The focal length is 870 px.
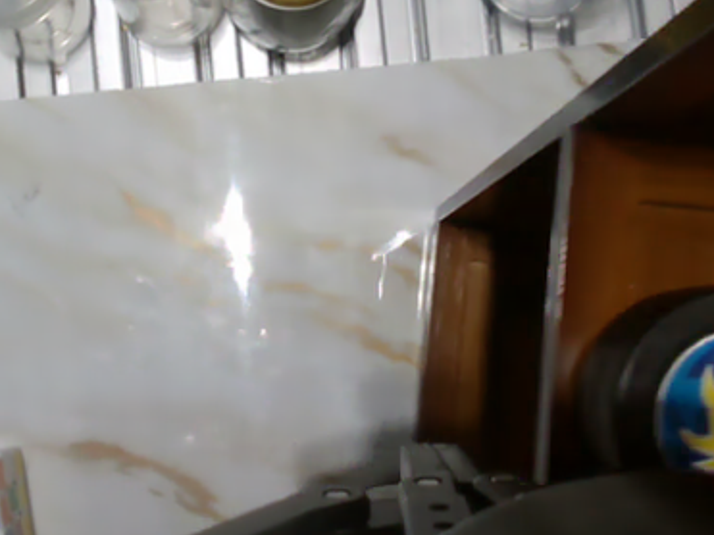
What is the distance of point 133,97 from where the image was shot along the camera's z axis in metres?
0.529

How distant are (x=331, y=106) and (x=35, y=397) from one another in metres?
0.253

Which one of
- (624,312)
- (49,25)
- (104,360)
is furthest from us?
(104,360)

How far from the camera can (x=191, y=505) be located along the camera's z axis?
0.516m

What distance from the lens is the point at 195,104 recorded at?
532 millimetres

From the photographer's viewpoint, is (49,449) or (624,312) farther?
(49,449)

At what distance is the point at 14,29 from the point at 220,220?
159 mm

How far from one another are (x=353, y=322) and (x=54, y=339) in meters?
0.182

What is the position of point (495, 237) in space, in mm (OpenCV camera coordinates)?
(82, -18, 523)

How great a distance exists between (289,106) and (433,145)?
9.3cm

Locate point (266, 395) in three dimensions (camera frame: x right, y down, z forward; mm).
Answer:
(-55, 78, 525)

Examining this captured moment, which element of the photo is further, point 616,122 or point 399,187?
point 399,187

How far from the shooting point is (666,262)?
0.270 m

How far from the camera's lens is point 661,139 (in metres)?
0.271

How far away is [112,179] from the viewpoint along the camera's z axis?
0.525 m

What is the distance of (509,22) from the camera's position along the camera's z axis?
556 mm

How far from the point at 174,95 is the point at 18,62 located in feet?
0.326

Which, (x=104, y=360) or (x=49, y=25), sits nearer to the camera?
(x=49, y=25)

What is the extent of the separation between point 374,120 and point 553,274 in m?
0.289

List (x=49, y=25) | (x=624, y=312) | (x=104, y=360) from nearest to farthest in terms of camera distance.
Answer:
(x=624, y=312)
(x=49, y=25)
(x=104, y=360)

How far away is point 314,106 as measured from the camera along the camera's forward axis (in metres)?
0.539

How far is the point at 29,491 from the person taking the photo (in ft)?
1.668

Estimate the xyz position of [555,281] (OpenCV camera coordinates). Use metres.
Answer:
(0.060, 0.004, 0.270)
